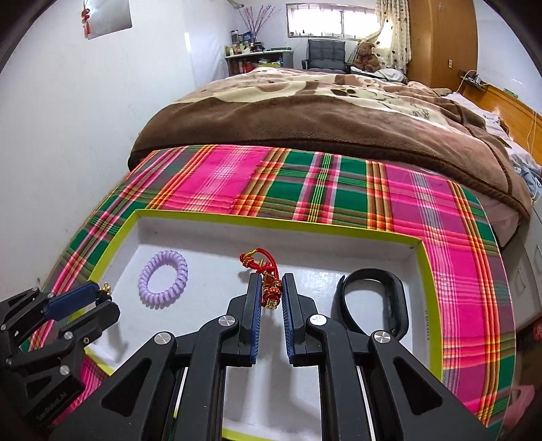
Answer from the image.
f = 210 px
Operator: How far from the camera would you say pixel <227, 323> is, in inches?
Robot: The camera is 3.0 in from pixel <227, 323>.
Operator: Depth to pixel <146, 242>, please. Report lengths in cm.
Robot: Roughly 20.1 cm.
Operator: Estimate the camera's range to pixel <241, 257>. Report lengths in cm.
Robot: 16.3 cm, roughly.
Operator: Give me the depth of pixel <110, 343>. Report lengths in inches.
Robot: 4.9 in.
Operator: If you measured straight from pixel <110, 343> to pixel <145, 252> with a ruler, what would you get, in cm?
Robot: Close to 10.4 cm.
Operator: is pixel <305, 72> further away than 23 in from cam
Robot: yes
